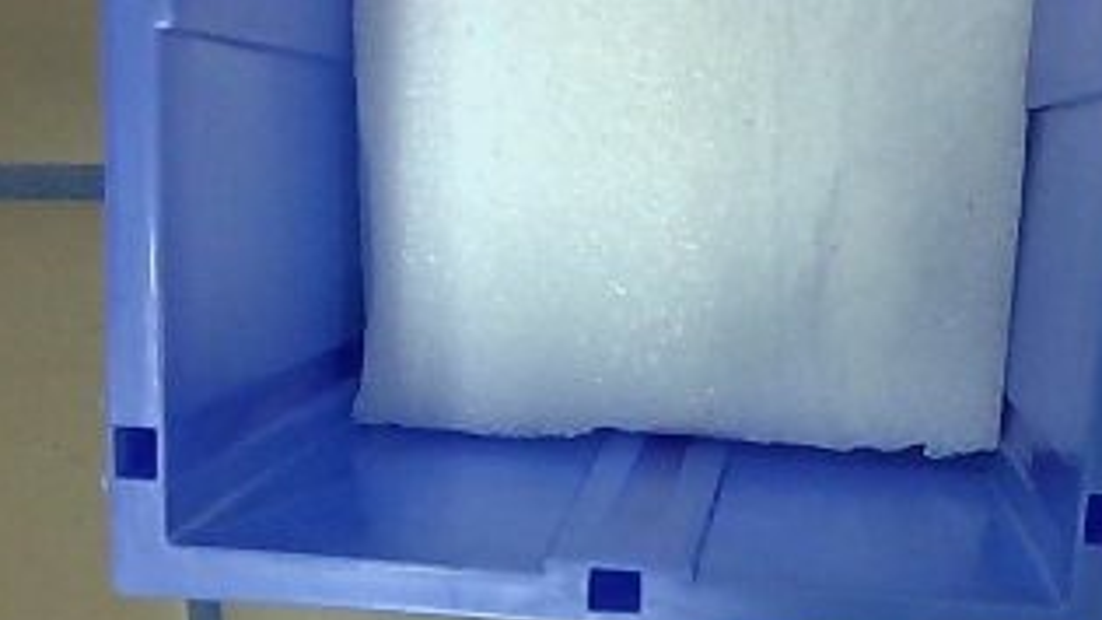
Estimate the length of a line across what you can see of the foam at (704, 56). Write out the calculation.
Actual size ≈ 15.9 cm
Opposite edges: (358, 56), (1023, 56)
Size in pixels = 1023 - 358 = 665 px
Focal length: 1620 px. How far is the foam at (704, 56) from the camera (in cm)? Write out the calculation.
Depth = focal length · actual size / size in pixels = 1620 · 15.9 / 665 = 38.7 cm
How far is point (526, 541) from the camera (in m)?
0.339
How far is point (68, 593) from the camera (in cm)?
46.4
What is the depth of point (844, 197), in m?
0.398
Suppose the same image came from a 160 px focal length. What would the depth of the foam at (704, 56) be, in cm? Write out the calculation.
Depth = focal length · actual size / size in pixels = 160 · 15.9 / 665 = 3.8 cm
